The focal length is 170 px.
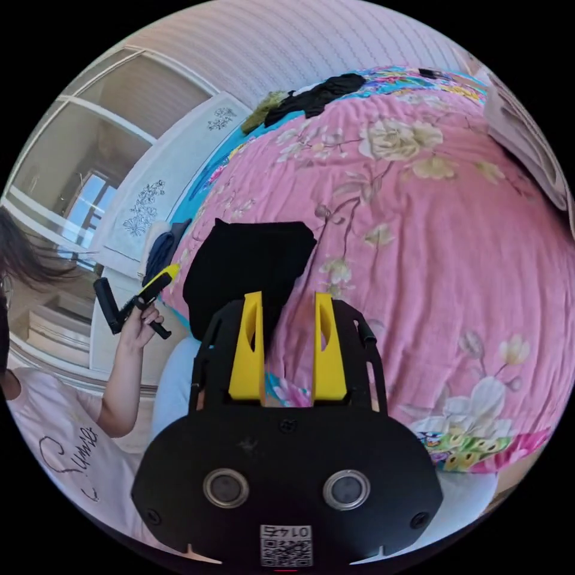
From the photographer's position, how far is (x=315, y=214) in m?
0.221

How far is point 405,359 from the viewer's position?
0.115 m

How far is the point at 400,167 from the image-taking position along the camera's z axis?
162 mm

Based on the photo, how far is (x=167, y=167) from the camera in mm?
770

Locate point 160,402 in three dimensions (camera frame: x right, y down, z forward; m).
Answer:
(-0.308, 0.259, 0.279)

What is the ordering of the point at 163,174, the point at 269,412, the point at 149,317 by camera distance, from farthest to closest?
the point at 163,174 > the point at 149,317 > the point at 269,412

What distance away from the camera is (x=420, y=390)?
3.91 inches

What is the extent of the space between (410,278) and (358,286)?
52 mm

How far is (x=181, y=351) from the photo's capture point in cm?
36.7

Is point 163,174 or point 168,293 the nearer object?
point 168,293

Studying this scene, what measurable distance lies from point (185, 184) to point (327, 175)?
1.187 meters

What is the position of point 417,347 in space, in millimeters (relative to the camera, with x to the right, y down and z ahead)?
(107, 44, 112)

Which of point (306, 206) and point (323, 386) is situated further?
point (306, 206)

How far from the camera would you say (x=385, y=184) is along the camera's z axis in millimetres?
169

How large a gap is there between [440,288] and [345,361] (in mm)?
119

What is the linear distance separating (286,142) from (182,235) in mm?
574

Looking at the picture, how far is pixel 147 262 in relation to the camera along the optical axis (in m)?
0.574

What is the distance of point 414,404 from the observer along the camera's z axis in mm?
99

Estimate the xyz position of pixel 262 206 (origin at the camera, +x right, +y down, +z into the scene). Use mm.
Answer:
(-53, -172, 302)

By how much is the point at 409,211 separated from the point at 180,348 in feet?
1.769

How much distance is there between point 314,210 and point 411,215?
133 millimetres

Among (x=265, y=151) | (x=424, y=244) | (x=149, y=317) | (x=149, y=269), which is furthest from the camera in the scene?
(x=149, y=269)
